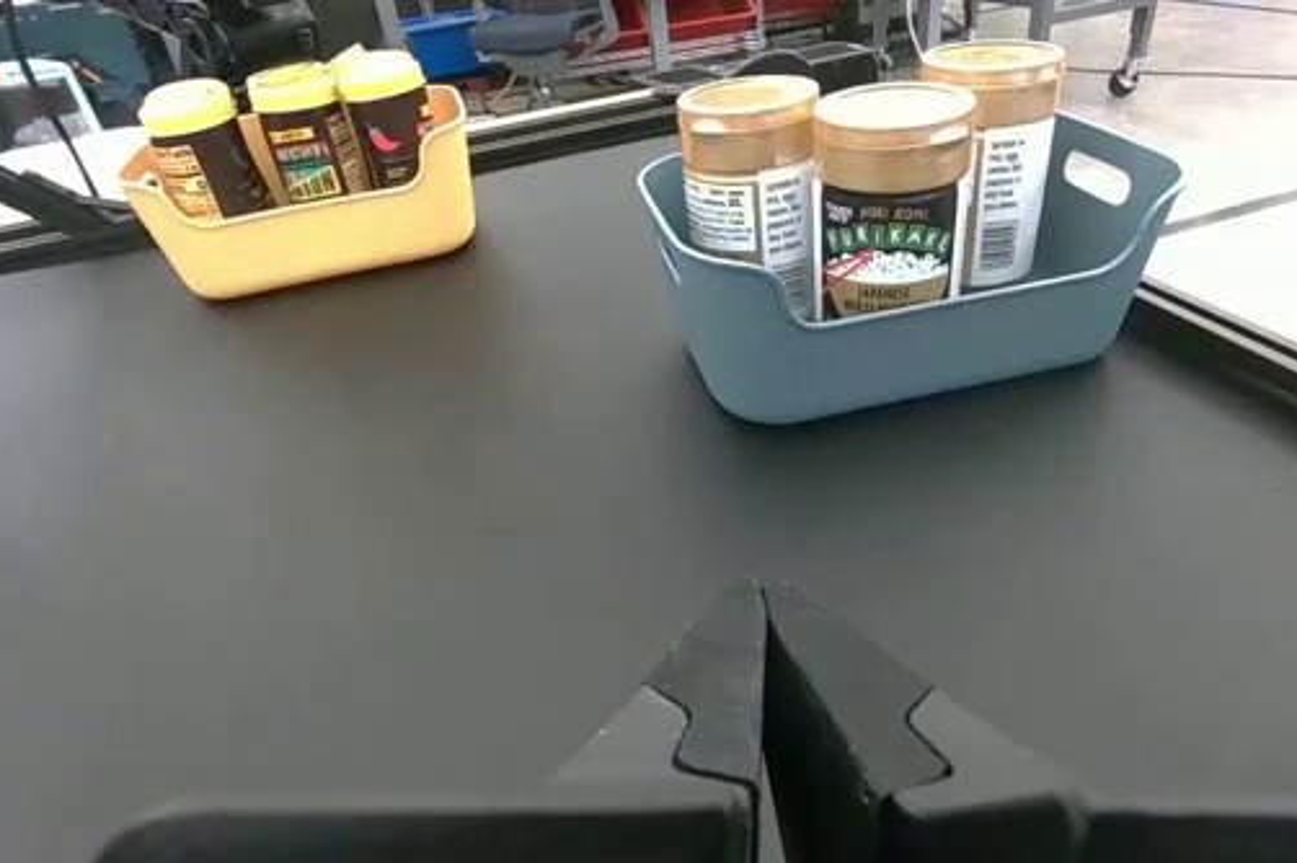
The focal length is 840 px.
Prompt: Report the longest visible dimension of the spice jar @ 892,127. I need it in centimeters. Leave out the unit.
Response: 8.4

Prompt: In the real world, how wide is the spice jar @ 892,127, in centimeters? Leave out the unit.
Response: 5.4

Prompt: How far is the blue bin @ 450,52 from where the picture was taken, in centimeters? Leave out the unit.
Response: 355.8

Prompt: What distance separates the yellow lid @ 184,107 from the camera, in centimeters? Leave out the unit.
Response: 46.3

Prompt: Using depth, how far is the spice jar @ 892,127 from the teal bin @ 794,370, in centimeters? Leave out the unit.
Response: 9.1

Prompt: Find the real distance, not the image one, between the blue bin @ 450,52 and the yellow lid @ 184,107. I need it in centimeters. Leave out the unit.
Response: 354.8

